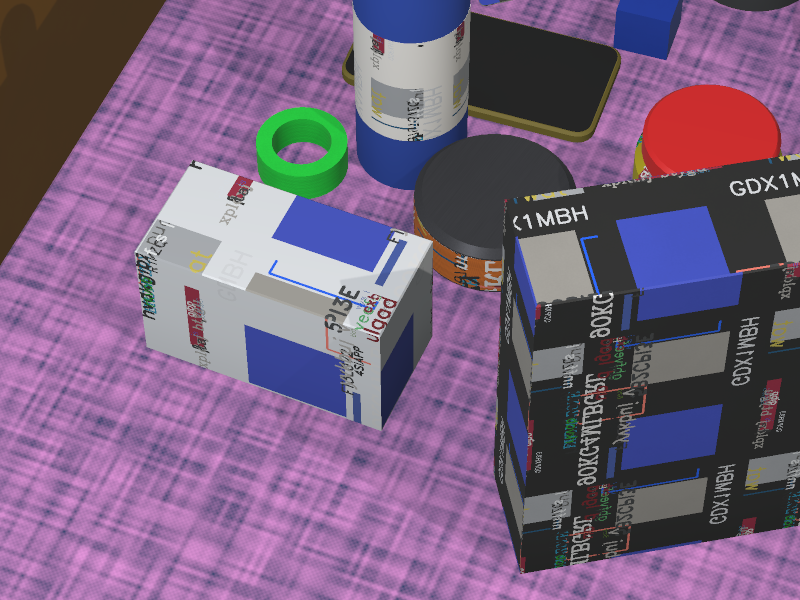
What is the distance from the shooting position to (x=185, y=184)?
4.467 feet

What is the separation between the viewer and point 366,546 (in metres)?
1.326

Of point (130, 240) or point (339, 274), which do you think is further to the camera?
point (130, 240)

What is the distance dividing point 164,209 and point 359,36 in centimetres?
13.7

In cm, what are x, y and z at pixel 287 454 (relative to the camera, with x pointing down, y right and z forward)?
(7.7, -5.6, 135.9)

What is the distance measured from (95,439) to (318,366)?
120 mm

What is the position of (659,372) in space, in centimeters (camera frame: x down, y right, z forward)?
(3.2, 11.4, 120.3)

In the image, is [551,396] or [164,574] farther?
[164,574]

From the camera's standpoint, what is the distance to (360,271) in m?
1.328

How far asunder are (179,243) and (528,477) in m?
0.218

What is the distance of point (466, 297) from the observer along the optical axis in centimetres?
141.9

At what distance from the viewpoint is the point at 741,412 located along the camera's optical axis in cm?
124.2

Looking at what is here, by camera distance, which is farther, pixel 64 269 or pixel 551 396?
pixel 64 269

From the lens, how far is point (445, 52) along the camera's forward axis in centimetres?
138.5

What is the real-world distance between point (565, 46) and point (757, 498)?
0.326m

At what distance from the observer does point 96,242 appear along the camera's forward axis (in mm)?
1442

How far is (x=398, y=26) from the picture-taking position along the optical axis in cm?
136.3
